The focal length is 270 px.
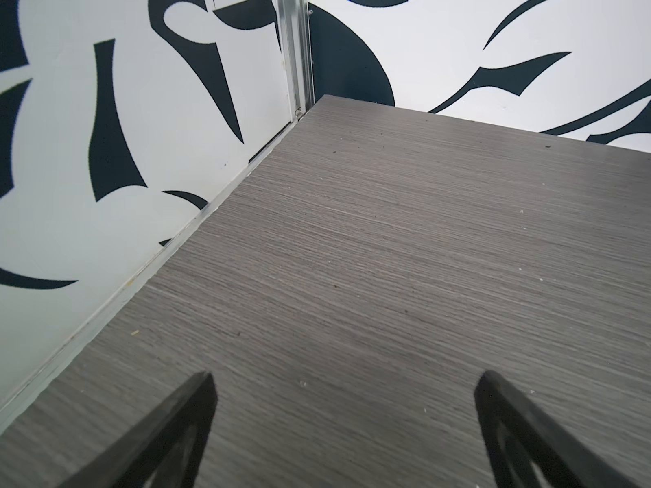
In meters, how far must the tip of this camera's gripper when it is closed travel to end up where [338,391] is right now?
0.076

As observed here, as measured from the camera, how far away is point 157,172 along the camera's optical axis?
0.284 m

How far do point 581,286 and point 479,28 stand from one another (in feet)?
1.004

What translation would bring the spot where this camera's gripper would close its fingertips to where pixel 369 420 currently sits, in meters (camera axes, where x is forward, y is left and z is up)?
(0.058, -0.019, -0.044)

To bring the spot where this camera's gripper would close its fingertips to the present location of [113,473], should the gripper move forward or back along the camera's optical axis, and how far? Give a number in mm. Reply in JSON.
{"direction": "back", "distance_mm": 34}

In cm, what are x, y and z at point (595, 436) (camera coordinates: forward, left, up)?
(14.0, -14.5, -9.7)

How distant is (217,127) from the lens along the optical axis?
337 millimetres

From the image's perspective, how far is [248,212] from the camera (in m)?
0.267

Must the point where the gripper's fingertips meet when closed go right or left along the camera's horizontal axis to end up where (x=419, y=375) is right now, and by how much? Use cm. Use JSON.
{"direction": "right", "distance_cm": 5.2}

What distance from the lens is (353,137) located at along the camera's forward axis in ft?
1.123

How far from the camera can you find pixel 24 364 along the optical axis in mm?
231

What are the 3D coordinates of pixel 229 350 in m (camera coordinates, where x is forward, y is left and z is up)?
(0.184, 0.061, -0.064)

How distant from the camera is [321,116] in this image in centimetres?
37.7

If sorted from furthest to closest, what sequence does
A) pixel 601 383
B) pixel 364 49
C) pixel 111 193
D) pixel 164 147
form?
pixel 364 49 → pixel 164 147 → pixel 111 193 → pixel 601 383

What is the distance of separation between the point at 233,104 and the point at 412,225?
0.878 feet

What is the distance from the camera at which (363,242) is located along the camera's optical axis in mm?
235

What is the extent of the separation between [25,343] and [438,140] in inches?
16.93

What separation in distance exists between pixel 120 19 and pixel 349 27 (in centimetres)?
27.9

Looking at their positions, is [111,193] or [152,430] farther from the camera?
[111,193]

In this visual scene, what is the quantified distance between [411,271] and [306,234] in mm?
94

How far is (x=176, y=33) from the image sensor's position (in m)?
0.260

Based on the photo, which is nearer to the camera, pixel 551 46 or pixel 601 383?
pixel 601 383

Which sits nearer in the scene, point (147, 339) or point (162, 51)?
point (147, 339)

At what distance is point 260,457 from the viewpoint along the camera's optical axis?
0.485 feet

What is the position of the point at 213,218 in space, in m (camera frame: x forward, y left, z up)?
(0.263, 0.103, 0.024)

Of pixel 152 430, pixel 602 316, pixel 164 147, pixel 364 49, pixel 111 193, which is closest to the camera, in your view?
pixel 152 430

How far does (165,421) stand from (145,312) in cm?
15.6
